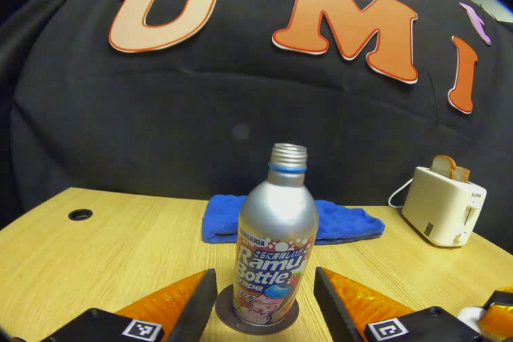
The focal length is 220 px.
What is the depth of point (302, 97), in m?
0.422
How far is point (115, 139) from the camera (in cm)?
42.0
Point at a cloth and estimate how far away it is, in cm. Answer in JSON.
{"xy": [341, 222], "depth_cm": 39.7}
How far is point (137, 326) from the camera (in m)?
0.064
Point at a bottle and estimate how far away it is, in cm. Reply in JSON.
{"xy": [274, 239], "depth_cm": 14.7}
